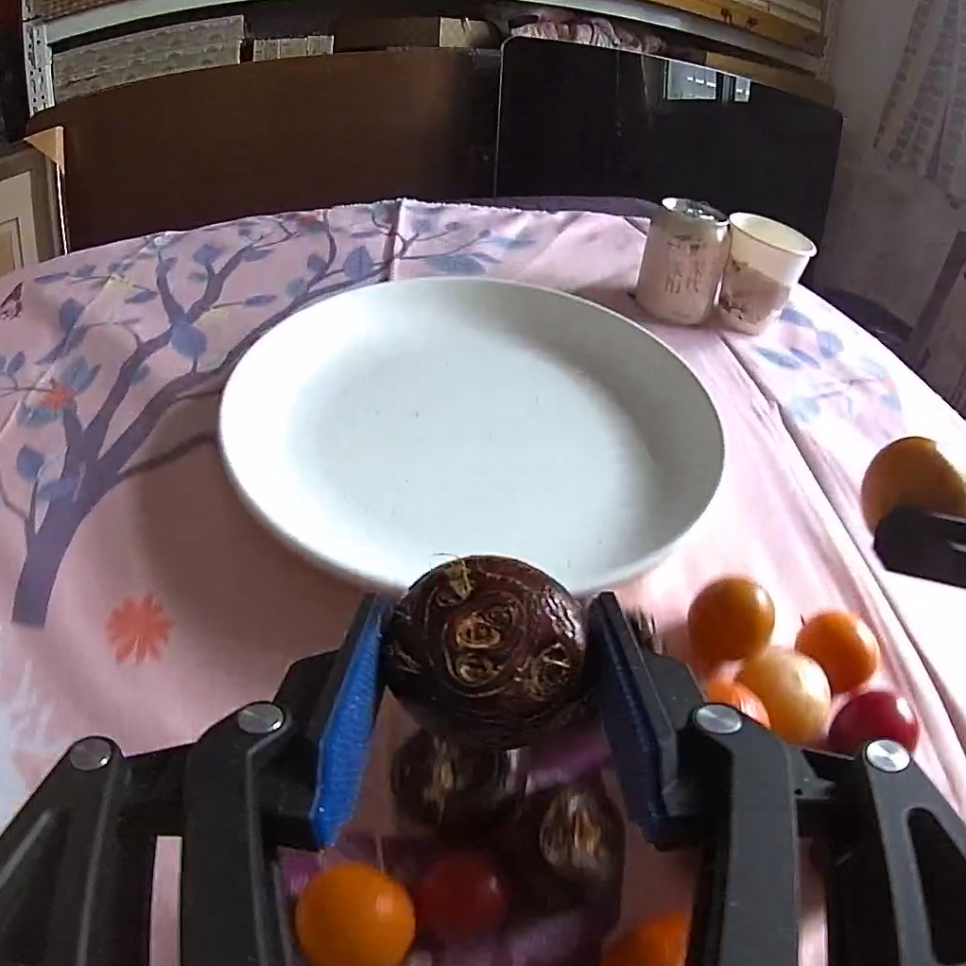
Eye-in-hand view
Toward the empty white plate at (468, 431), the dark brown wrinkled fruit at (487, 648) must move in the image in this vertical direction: up.
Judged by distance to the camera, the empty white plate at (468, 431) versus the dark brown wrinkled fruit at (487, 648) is farther.
